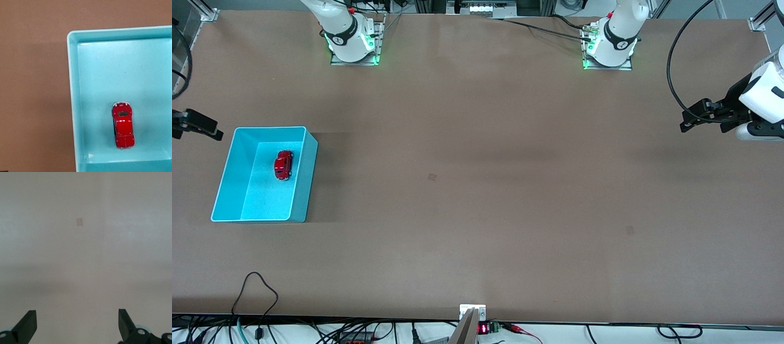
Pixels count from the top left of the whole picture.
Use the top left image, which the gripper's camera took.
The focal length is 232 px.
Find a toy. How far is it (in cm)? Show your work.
Location: (123, 125)
Edge pixels: (120, 102), (126, 148)
Size in the image = √((126 − 120)² + (148 − 102)²) = 46 px
Real size ≈ 10.7 cm
Distance = focal length × real size ÷ size in the image = 232 × 10.7 ÷ 46 = 54.0 cm
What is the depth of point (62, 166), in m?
0.575
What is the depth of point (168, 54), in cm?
53.7
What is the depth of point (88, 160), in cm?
57.6
